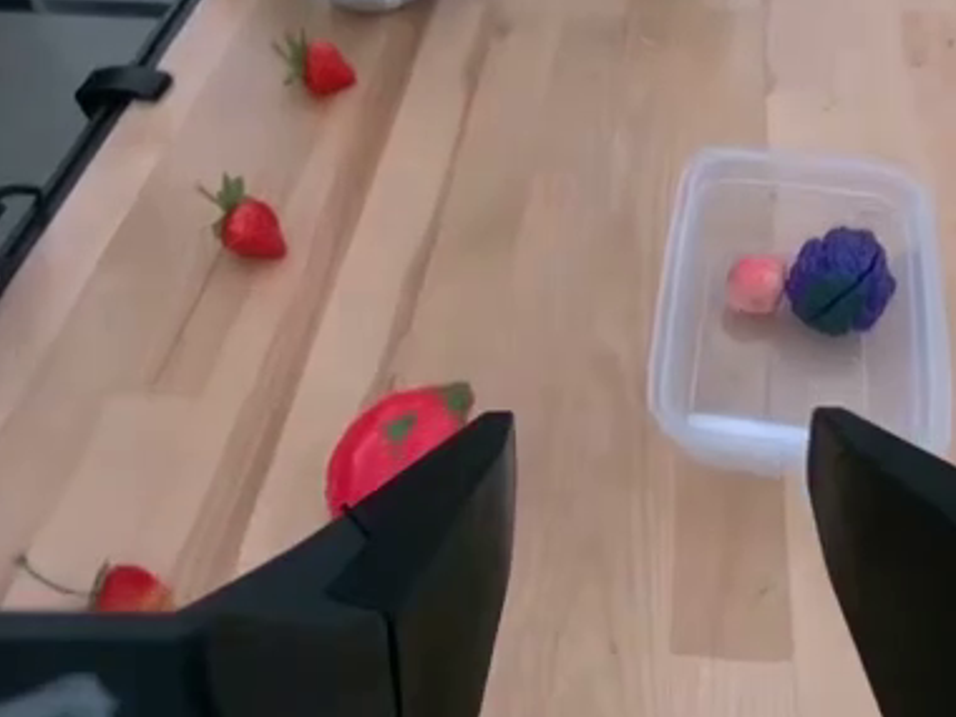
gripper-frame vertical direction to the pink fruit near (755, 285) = down
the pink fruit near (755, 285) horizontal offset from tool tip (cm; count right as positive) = 7.3
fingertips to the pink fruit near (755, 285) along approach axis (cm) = 28.0
